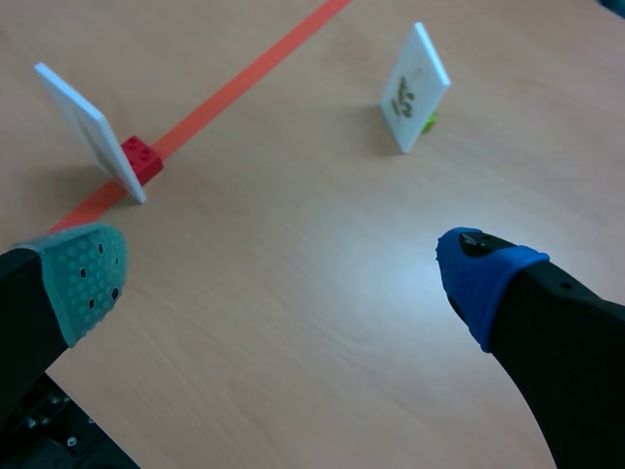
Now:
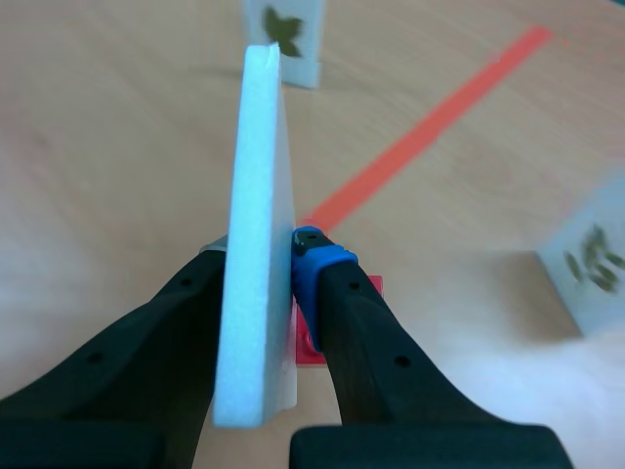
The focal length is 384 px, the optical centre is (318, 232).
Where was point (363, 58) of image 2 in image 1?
out of view
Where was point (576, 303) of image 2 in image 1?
[398, 132]
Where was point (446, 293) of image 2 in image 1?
[319, 131]
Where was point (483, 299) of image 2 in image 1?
[343, 134]
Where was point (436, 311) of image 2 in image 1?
[312, 141]
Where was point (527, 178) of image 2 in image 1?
[381, 57]
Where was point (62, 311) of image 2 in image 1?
[48, 151]
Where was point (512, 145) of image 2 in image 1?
[373, 34]
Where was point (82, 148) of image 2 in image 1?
[33, 32]
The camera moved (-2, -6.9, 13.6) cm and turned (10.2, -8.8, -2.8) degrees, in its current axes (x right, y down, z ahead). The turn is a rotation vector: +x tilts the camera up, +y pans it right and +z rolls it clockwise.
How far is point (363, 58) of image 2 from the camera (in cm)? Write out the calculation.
Match in image 1: out of view, so can't triangulate
Depth by eye: about 36.2 cm
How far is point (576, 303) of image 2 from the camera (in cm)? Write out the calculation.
Match in image 1: (398, 132)
Lens distortion: small
Corrected for the turn = (398, 132) rotated by (-10.2, 8.8, 2.8) degrees = (462, 205)
Parallax in x = 462 - 576 = -114 px
Pixels from centre = 462 - 318 = 144 px
Depth = (focal length * move right - pixels from centre * move ahead) / parallax = (384 * (-2) - 144 * 13.6) / (-114) = (-768 - 1958.4) / (-114) = -2726.4 / (-114) = 23.9 cm
